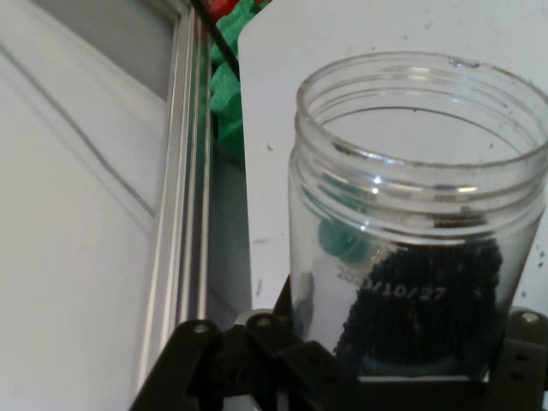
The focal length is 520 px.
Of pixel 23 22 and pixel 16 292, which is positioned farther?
pixel 23 22

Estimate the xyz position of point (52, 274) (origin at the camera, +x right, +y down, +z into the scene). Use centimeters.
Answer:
(-25.3, 7.9, 59.6)

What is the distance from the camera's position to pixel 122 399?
23.25 inches

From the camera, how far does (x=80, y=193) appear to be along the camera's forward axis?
684mm

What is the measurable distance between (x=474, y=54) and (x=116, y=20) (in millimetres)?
666

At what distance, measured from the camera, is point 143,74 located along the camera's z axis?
909mm

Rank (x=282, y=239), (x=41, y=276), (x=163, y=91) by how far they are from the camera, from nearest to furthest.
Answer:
(x=282, y=239), (x=41, y=276), (x=163, y=91)

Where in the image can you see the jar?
(410, 213)

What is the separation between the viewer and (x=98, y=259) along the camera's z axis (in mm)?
658

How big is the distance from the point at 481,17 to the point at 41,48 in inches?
22.86

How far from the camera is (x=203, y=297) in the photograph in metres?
0.646

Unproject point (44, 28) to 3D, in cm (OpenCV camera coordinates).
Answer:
(-33.4, -25.8, 75.9)

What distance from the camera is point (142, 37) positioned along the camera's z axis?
95.8cm

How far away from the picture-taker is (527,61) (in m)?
0.424

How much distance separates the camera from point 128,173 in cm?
76.0

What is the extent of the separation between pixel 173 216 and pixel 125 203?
8.1 centimetres

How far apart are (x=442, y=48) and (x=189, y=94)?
0.478 metres

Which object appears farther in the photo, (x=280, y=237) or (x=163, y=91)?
(x=163, y=91)
